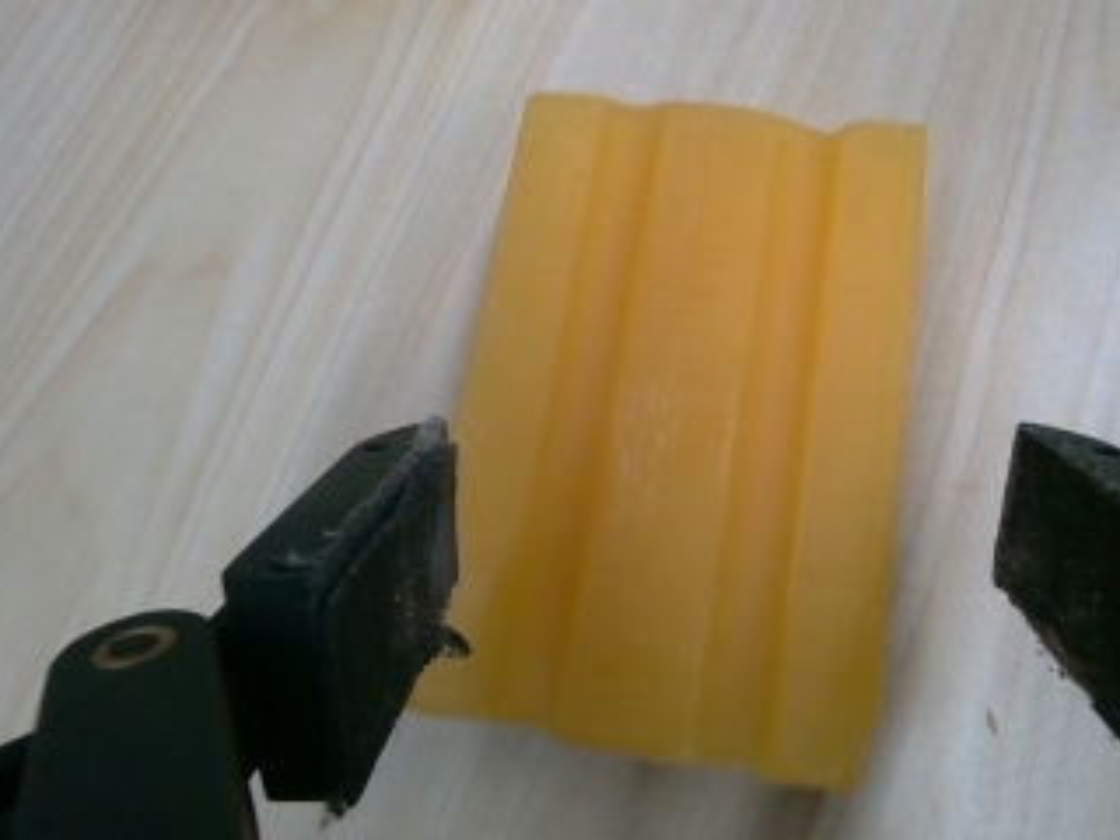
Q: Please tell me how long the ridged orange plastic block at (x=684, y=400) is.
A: 104 millimeters
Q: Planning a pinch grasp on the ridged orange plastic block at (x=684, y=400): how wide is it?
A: 68 millimeters
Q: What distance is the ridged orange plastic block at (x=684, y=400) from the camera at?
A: 119 millimeters
